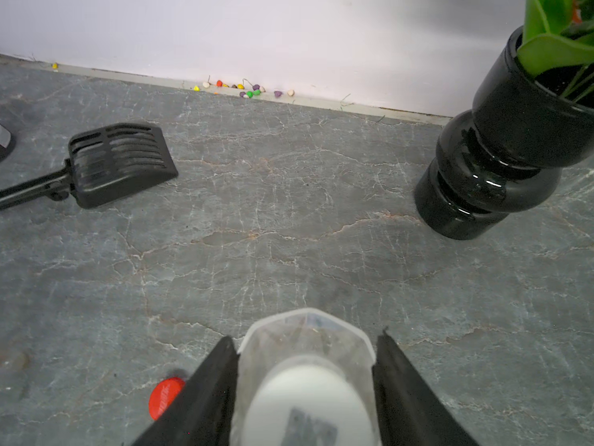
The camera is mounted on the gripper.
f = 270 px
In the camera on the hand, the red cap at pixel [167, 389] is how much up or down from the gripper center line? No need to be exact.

0.15 m down

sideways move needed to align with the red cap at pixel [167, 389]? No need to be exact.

0.12 m left

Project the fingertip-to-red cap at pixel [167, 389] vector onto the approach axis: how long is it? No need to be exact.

around 0.08 m

